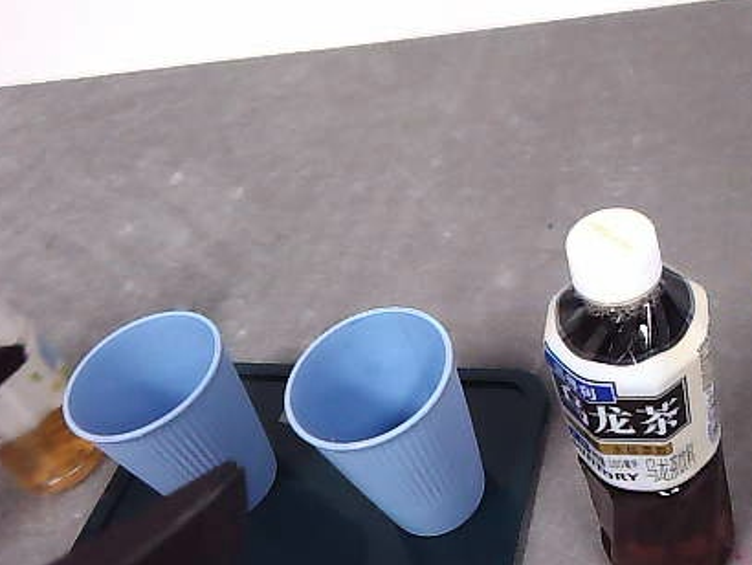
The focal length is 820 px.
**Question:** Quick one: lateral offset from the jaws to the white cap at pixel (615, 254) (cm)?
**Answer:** 3.7 cm right

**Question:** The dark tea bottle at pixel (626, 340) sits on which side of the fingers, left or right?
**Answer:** right

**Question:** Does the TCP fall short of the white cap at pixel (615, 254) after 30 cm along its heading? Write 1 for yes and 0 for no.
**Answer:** 0

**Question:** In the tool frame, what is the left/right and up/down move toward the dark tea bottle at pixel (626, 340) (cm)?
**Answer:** 4.2 cm right, 4.6 cm down

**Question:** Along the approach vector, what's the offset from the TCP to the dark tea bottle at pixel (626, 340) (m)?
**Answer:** around 0.150 m

